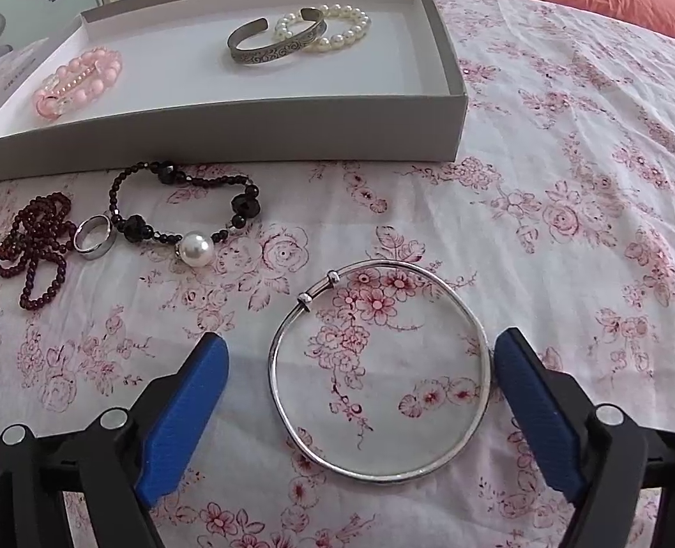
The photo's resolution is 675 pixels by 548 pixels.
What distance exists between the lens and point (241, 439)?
0.109 meters

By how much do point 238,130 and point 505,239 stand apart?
11.4 centimetres

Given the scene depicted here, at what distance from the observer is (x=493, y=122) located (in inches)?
7.00

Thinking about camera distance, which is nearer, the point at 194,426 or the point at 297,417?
the point at 194,426

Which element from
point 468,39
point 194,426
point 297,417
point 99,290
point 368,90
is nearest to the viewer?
point 194,426

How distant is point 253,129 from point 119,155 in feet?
0.241

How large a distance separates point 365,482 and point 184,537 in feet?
0.190

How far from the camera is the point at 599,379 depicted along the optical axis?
4.26 inches

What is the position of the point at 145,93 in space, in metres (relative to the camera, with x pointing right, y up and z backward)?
(-0.126, 0.111, -0.212)

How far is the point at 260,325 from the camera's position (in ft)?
0.423

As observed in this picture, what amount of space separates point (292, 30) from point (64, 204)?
7.30 inches

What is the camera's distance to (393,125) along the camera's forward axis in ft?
0.475

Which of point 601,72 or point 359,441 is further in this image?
point 601,72

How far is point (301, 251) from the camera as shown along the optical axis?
0.143m

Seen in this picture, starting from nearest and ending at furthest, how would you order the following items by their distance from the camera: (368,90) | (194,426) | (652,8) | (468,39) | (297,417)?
(194,426) < (297,417) < (368,90) < (468,39) < (652,8)

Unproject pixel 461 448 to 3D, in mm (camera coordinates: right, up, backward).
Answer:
(35, -52, -103)

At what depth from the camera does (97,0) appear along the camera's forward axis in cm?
103.0

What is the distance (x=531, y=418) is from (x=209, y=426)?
91mm

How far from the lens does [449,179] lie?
0.158 metres

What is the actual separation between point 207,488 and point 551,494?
10.1 cm

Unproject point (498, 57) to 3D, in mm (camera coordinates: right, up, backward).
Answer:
(105, 141, -216)

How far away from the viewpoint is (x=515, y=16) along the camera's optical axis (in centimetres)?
26.0

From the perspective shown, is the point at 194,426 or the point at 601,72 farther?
the point at 601,72
